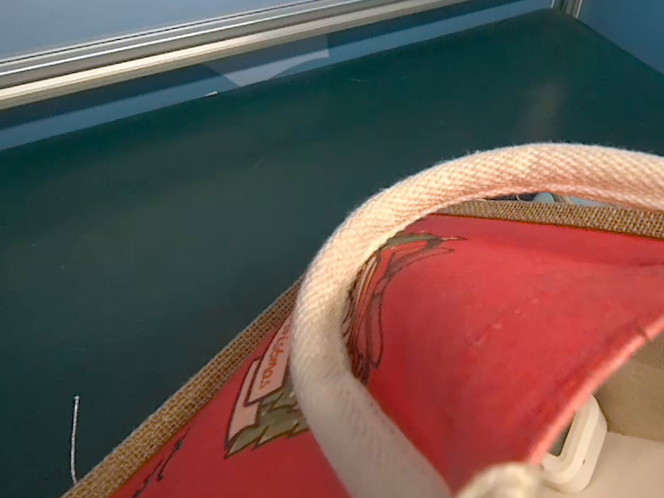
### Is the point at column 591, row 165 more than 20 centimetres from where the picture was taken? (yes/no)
No

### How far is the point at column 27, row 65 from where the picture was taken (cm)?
53.4 centimetres

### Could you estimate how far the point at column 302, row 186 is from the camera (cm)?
54.1 centimetres

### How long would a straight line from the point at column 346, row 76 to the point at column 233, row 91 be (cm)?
12.5 centimetres

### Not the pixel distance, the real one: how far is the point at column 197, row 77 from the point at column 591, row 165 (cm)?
54.7 centimetres

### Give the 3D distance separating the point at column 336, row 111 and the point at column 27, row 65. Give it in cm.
26.9 centimetres

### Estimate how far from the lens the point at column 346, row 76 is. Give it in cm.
66.1 centimetres

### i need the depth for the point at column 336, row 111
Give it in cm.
61.8 centimetres

